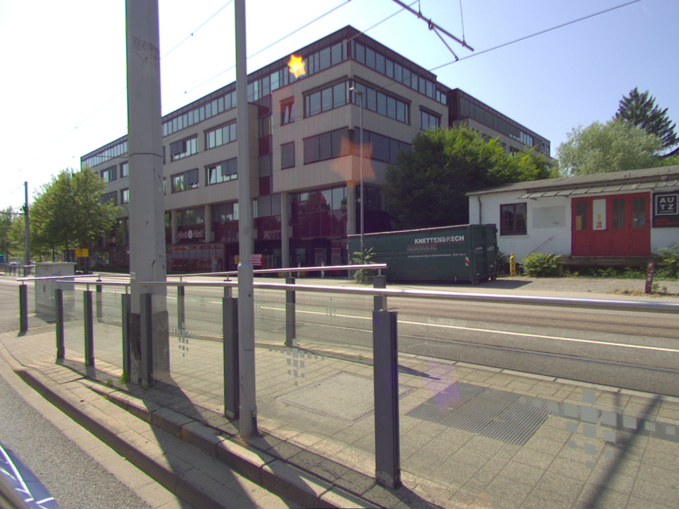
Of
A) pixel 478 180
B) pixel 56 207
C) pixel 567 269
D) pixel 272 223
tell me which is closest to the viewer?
pixel 567 269

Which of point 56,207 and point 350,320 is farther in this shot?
point 56,207

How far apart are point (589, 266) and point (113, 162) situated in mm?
61142

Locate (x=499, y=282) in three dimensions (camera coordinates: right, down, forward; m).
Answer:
(7.28, 1.23, 19.13)

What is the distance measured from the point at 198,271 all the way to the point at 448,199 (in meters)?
26.7

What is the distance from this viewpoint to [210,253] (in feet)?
136

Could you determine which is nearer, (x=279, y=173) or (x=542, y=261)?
(x=542, y=261)

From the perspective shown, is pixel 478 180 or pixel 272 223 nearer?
pixel 478 180

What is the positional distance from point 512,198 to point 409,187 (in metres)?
6.17

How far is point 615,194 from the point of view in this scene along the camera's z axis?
1857 centimetres

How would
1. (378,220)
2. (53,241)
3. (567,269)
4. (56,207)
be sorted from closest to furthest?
(567,269)
(378,220)
(56,207)
(53,241)

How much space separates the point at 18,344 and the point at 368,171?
25.4 m

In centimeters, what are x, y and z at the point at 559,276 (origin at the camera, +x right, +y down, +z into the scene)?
(989, 97, 1888)

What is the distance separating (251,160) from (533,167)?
3836 centimetres

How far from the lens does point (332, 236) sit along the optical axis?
32.8 m

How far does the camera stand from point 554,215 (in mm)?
20242

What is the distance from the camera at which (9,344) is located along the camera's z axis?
8.41 meters

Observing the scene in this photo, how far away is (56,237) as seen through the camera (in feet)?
157

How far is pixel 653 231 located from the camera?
17643mm

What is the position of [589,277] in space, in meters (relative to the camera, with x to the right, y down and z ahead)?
(10.86, 0.96, 18.22)

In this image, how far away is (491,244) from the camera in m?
18.6

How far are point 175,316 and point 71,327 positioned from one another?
228cm

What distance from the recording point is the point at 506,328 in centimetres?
775
